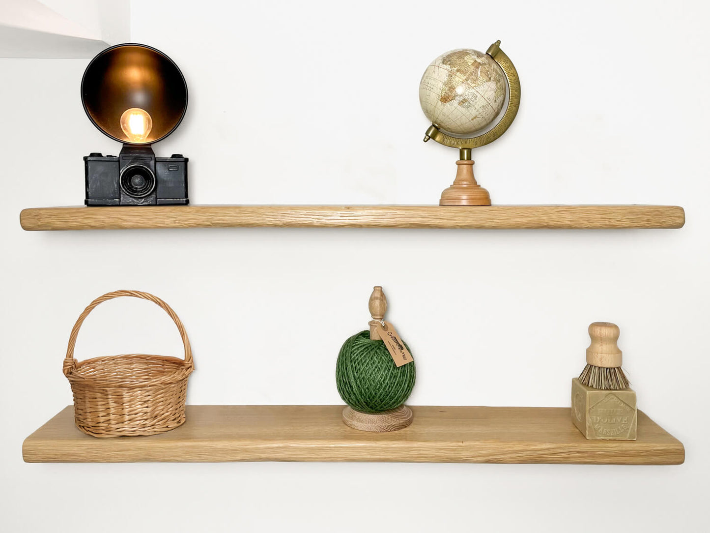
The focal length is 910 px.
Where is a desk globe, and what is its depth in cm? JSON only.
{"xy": [468, 110], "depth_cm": 117.9}
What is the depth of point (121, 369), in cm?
126.6
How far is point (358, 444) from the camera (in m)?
1.172
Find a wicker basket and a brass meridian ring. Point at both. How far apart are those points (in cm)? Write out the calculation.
Wicker basket: at (127, 384), depth ≈ 117.0 cm
Brass meridian ring: at (503, 120), depth ≈ 124.4 cm
Gap across the image ≈ 61.0 cm
Depth gap = 124.4 - 117.0 = 7.4 cm
Distance = √(gap across the image² + depth gap²) = √(61.0² + 7.4²) = 61.4 cm
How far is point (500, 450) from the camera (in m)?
1.172
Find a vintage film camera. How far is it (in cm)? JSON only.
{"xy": [137, 123], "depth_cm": 121.8}
